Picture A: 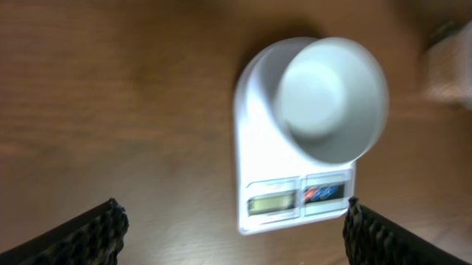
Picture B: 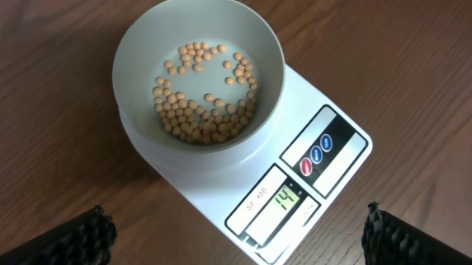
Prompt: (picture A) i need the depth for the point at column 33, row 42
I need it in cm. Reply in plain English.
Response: Roughly 23.1 centimeters from the viewpoint.

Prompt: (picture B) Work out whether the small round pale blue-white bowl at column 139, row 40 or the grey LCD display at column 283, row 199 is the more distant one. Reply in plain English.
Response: The farther one is the grey LCD display.

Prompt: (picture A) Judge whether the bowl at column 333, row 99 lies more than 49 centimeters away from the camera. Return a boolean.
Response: false

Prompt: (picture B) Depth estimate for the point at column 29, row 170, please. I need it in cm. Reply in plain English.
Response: Looks like 25.4 centimeters.

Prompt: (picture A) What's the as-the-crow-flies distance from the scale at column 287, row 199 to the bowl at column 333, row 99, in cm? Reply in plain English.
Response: 13.1 centimeters or so.

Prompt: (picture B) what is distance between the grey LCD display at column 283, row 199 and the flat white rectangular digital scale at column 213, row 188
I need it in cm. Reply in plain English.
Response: Best guess: 6.1 centimeters.

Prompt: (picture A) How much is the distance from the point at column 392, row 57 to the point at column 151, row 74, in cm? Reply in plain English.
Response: approx 34.0 centimeters

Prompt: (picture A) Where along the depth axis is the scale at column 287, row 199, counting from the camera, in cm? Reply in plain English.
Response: The depth is 29.1 centimeters.

